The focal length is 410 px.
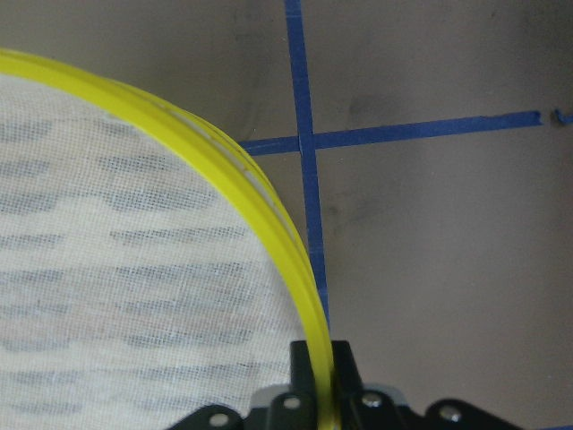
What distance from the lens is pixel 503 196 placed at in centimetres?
28.1

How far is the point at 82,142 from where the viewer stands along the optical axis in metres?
0.146

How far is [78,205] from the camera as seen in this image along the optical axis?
0.153 m

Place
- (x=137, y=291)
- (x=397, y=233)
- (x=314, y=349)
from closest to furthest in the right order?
1. (x=314, y=349)
2. (x=137, y=291)
3. (x=397, y=233)

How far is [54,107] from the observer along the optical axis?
0.462 feet

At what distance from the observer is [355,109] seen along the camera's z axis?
26.8cm

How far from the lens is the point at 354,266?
0.944 ft

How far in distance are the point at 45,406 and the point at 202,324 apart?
0.073m

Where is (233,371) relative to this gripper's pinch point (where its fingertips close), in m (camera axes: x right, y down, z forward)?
(-0.034, 0.003, 0.004)

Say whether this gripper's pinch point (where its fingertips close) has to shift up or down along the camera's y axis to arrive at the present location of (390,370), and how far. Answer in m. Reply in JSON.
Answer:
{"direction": "down", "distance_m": 0.056}

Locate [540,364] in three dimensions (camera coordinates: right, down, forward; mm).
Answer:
(184, 113, 306)

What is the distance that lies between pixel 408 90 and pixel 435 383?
0.212 meters

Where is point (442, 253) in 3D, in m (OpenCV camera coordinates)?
(0.105, 0.028, 0.288)

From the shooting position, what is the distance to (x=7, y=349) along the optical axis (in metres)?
0.162

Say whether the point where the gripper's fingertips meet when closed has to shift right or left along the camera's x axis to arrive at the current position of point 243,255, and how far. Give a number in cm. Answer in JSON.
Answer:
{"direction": "left", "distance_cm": 2.9}

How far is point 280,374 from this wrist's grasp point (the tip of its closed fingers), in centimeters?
1.6

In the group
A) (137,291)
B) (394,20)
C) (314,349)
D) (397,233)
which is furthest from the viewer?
(397,233)

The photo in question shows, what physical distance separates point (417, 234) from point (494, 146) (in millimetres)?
77

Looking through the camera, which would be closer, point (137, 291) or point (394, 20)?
point (137, 291)

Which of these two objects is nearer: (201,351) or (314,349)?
(314,349)

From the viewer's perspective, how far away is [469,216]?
0.283m

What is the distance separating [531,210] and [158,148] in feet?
0.830

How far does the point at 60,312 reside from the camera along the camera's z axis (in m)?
0.161

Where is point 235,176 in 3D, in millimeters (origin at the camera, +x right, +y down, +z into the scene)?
(-16, -10, 118)

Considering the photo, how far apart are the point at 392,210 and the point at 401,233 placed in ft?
0.058

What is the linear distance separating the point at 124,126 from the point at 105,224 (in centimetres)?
3.8

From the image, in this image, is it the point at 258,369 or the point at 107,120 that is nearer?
the point at 107,120
